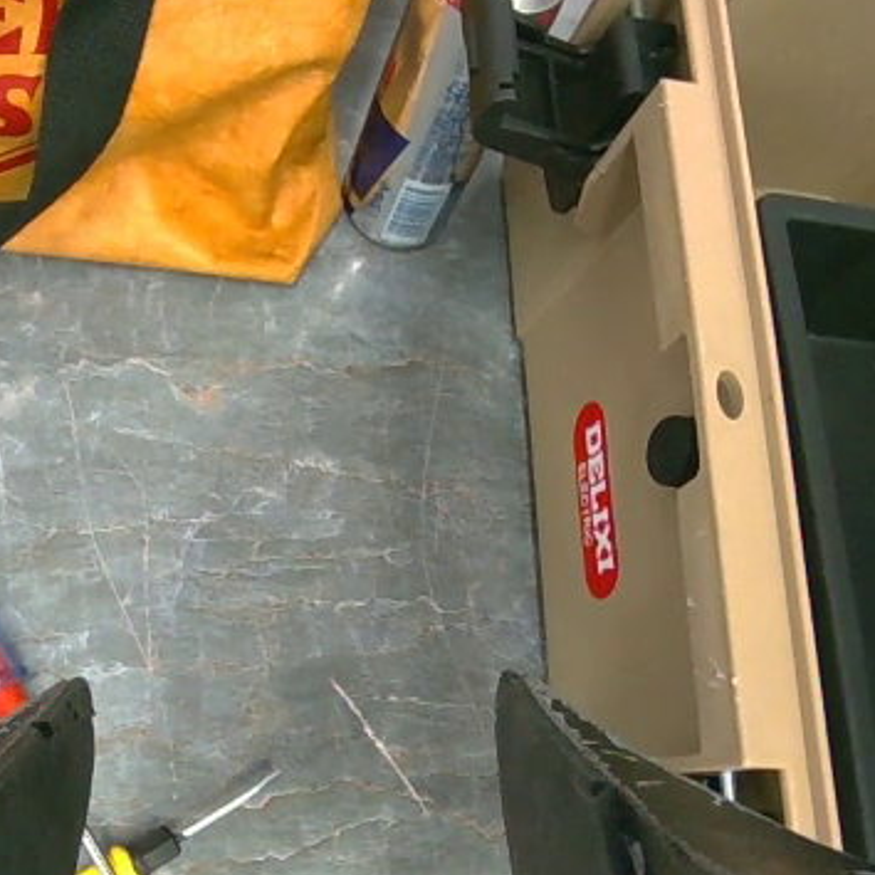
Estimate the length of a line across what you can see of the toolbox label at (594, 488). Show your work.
Physical size ≈ 7.7 cm
Edge pixels: (587, 404), (603, 596)
Apparent size = √((603 − 587)² + (596 − 404)²) = 193 px
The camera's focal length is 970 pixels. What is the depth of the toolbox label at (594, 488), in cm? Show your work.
Depth = focal length × physical size ÷ apparent size = 970 × 7.7 ÷ 193 = 38.7 cm
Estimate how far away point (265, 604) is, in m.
0.405
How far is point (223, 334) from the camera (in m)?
0.427
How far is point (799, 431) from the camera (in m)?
0.274
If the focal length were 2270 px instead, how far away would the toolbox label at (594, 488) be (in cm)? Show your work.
Depth = focal length × physical size ÷ apparent size = 2270 × 7.7 ÷ 193 = 90.6 cm
